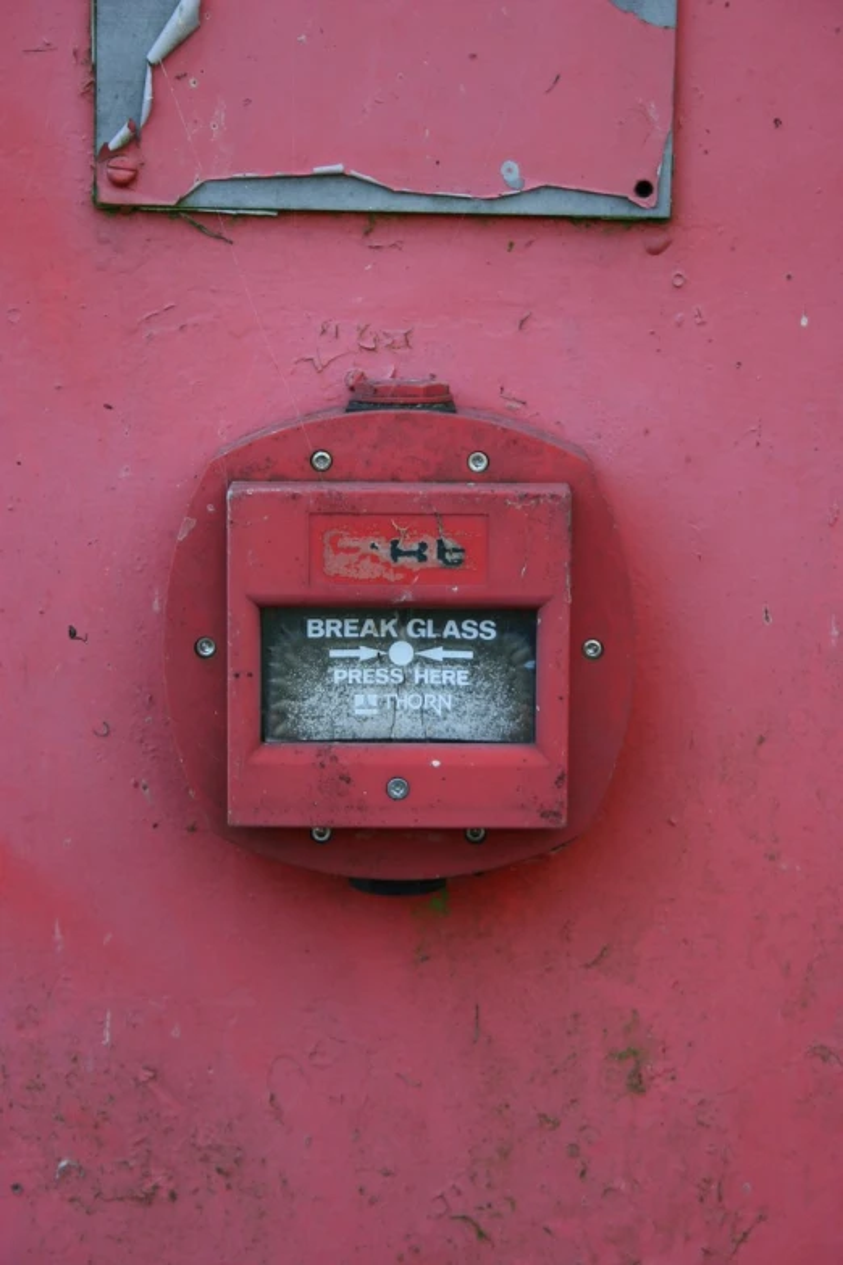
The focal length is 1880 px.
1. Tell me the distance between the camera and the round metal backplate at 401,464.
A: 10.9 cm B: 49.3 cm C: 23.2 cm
B
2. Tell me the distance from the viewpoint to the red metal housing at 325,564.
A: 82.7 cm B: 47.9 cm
B
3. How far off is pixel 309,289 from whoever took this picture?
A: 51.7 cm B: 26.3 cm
A
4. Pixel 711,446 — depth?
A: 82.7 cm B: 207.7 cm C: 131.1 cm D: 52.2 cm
D
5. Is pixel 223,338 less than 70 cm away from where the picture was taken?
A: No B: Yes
B
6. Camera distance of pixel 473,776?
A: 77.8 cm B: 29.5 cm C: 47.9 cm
C
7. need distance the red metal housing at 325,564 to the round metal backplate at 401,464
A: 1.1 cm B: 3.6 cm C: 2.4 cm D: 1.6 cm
B
